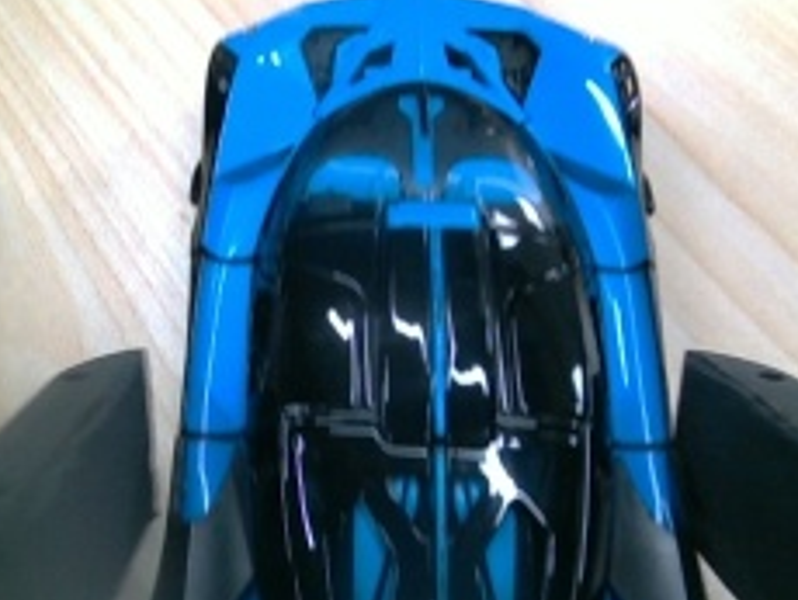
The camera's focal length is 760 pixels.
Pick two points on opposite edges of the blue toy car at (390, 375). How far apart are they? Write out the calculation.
Actual span ≈ 5.4 cm
Edges: (187, 378), (662, 371)
Span in the image = √((662 - 187)² + (378 - 371)²) = 475 px
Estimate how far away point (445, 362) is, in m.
0.075
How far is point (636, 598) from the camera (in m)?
0.075
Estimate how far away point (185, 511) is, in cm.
7.9
